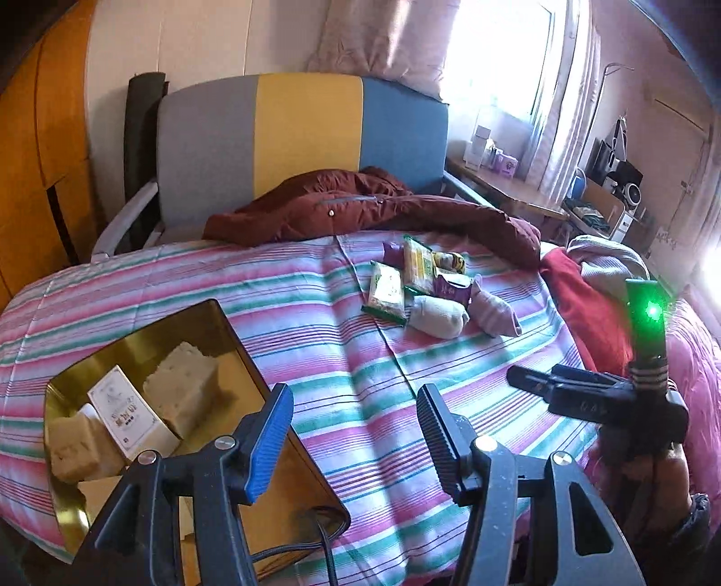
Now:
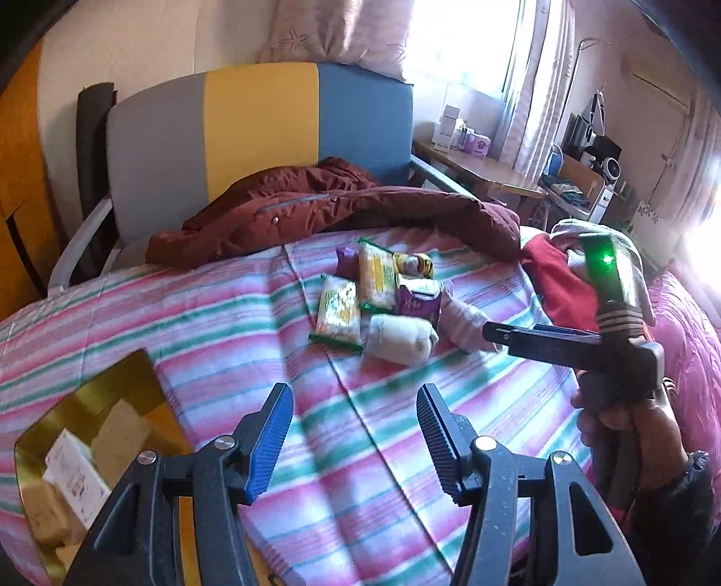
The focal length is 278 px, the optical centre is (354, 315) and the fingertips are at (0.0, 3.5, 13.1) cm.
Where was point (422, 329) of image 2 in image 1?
[456, 309]
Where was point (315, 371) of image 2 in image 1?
[366, 336]
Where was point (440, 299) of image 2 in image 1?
[470, 288]
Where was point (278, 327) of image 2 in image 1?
[332, 300]
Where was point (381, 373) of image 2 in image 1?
[420, 342]
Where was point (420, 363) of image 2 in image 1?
[453, 337]
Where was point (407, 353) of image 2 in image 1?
[444, 326]
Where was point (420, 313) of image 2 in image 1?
[454, 298]
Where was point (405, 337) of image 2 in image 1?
[443, 313]
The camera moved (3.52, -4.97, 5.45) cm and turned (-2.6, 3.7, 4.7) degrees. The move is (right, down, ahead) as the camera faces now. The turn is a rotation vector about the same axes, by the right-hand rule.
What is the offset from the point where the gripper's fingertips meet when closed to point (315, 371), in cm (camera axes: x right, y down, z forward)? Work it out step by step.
In image 1: (366, 336)
Lens distortion: small
Corrected for the turn = (366, 336) rotated by (2.6, -3.7, -4.7) degrees = (349, 323)
Shift in y = 323 - 371 = -48 px
Pixels from centre = 323 - 315 = 8 px
Depth = (focal length × move down - pixels from centre × move ahead) / shift = (278 × (-4.97) - 8 × 5.45) / (-48) = (-1381.66 - 43.6) / (-48) = -1425.26 / (-48) = 29.7 cm
Right of the camera = (x - centre x) × depth / focal length = (315 - 354) × 29.7 / 278 = -4.2 cm
Down from the camera = (y - centre y) × depth / focal length = (371 - 315) × 29.7 / 278 = 6.0 cm
From the fingertips = (right, down, depth) - fingertips = (-4.2, 6.0, 29.7) - (0.0, 3.5, 13.1) = (-4.2, 2.5, 16.6) cm
Would closing now pinch that exact spot? no
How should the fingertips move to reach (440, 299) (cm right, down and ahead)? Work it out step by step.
In image 1: (470, 288)
Lens distortion: small
Corrected for the turn = (470, 288) rotated by (2.6, -3.7, -4.7) degrees = (447, 267)
Shift in y = 267 - 299 = -32 px
Pixels from centre = 267 - 315 = -48 px
Depth = (focal length × move down - pixels from centre × move ahead) / shift = (278 × (-4.97) - (-48) × 5.45) / (-32) = (-1381.66 - (-261.6)) / (-32) = -1120.06 / (-32) = 35.0 cm
Right of the camera ≈ 11.3 cm
Down from the camera ≈ -2.1 cm
From the fingertips = (right, down, depth) - fingertips = (11.3, -2.1, 35.0) - (0.0, 3.5, 13.1) = (11.3, -5.6, 21.9) cm
Would closing now pinch that exact spot? no
